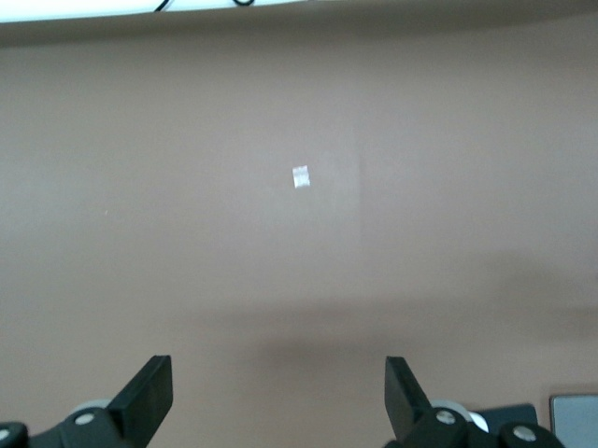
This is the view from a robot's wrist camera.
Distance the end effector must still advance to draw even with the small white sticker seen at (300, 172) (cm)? Around 42.4 cm forward.
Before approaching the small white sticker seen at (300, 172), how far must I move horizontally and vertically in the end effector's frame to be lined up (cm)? You'd move 0.7 cm right and 11.4 cm up.
